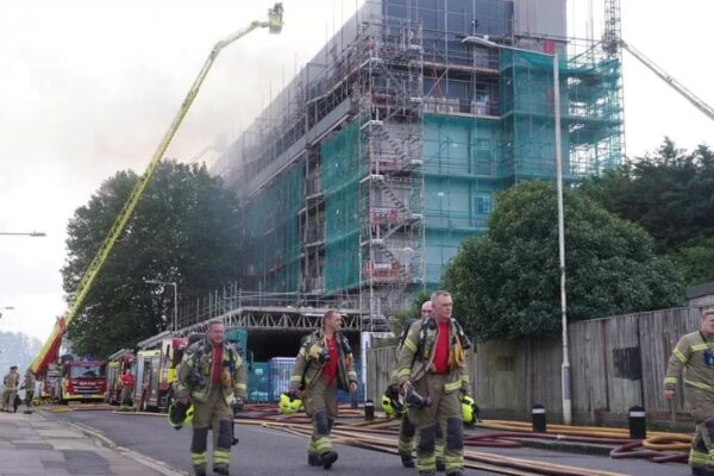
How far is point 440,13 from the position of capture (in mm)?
58156

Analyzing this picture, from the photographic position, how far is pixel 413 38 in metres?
56.1

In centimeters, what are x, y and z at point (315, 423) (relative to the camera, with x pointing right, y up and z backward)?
(-50, -226, -1188)

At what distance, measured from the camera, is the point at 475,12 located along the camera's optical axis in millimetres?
59188

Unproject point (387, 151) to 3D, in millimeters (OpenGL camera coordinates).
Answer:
(1672, 4754, -53625)

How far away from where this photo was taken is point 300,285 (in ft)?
204

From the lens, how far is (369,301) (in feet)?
168

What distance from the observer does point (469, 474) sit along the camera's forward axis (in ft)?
36.0

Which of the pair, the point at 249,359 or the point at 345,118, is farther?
the point at 345,118

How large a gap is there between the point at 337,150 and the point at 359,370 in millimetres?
19342

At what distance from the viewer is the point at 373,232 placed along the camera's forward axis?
52.1 meters

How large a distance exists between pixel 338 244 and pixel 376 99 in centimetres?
865

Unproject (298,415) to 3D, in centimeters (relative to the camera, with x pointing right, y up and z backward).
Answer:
(-162, -490, -2678)

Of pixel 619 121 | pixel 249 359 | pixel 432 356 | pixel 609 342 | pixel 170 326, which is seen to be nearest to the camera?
pixel 432 356

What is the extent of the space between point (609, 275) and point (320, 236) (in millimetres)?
36966

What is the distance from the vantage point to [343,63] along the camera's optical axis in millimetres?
58594

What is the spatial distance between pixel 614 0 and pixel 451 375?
5139 cm

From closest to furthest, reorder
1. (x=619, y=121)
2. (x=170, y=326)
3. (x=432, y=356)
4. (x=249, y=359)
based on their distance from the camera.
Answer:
1. (x=432, y=356)
2. (x=249, y=359)
3. (x=619, y=121)
4. (x=170, y=326)

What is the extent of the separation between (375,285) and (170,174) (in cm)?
2485

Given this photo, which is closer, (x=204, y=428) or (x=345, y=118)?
(x=204, y=428)

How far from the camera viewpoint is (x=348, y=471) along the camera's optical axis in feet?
37.6

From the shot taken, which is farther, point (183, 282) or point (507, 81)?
point (183, 282)

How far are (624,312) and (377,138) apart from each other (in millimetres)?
29971
